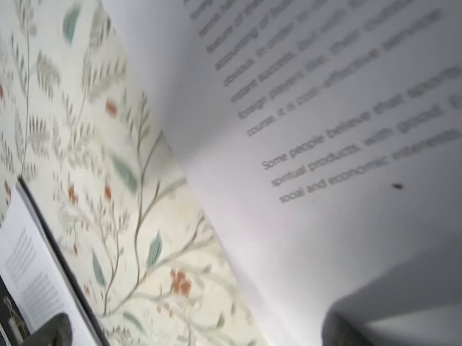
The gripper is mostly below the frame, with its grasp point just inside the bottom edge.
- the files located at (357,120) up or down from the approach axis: Up.
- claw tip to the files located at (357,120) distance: 8.5 cm.
